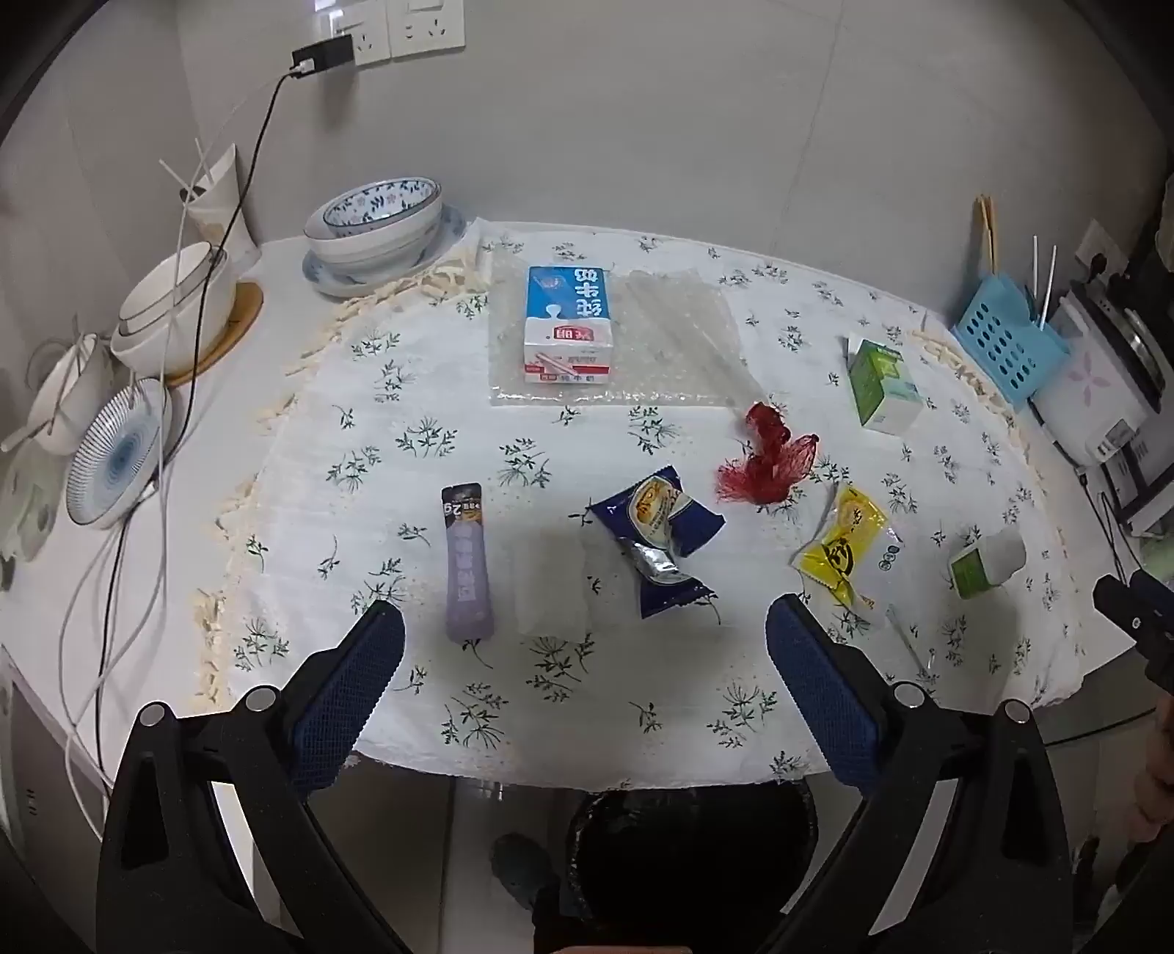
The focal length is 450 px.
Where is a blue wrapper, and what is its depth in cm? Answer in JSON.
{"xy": [658, 525], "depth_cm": 28.8}
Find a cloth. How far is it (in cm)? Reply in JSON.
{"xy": [679, 697], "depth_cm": 24.0}
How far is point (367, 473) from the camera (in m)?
0.303
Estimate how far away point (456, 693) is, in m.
0.232
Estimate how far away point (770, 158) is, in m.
0.381
